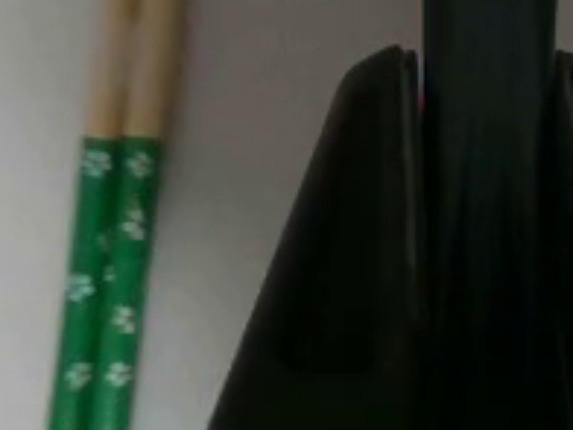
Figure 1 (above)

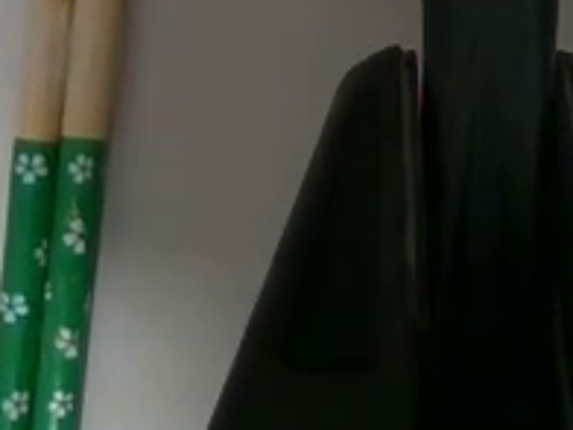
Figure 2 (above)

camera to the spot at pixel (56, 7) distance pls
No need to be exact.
0.16 meters
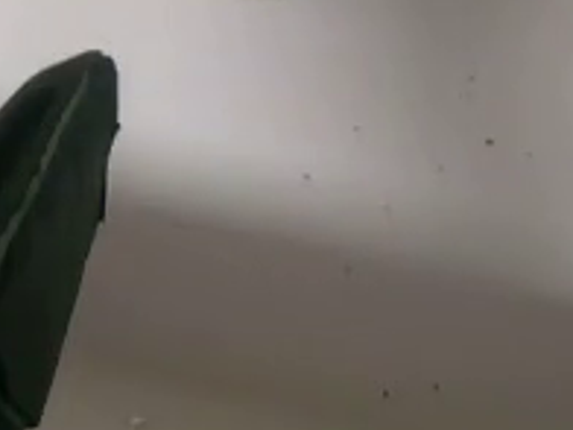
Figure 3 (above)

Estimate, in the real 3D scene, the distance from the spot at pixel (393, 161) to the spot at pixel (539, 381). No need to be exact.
0.10 meters
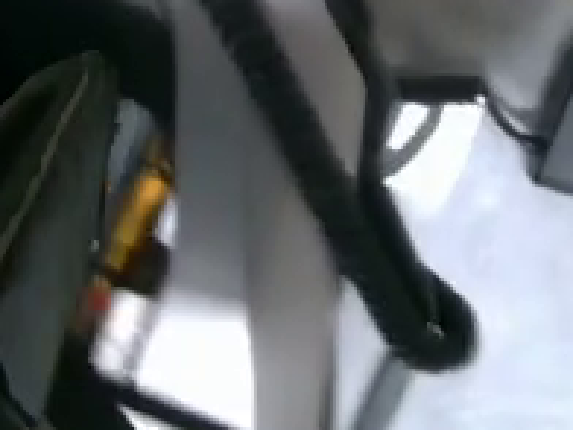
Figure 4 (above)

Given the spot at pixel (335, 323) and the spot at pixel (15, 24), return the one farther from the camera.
the spot at pixel (335, 323)
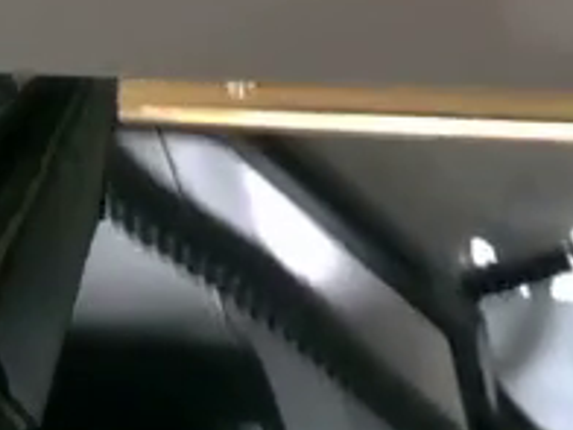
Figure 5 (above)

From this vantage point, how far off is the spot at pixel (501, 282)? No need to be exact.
0.74 meters
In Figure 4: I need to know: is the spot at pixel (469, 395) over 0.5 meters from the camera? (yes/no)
yes
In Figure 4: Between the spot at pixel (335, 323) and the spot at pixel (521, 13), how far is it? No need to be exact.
0.29 meters
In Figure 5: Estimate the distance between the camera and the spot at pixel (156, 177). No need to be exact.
0.44 meters
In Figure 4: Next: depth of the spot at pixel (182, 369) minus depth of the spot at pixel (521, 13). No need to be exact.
-0.15 meters
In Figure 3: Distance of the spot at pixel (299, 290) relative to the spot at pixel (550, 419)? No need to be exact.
0.10 meters
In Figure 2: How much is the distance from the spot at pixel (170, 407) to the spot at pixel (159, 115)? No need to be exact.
0.05 meters
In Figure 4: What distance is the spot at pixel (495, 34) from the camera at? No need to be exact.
0.69 meters
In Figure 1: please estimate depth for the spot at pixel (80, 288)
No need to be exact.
0.18 meters
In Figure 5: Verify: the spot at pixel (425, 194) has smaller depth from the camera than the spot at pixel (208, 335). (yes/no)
no
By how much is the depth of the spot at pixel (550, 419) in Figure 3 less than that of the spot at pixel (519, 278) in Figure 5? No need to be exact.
0.38 meters
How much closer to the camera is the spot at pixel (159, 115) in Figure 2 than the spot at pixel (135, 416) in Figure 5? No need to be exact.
0.36 meters
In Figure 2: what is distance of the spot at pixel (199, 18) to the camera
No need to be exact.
0.16 meters
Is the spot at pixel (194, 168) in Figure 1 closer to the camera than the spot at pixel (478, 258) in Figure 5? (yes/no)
yes
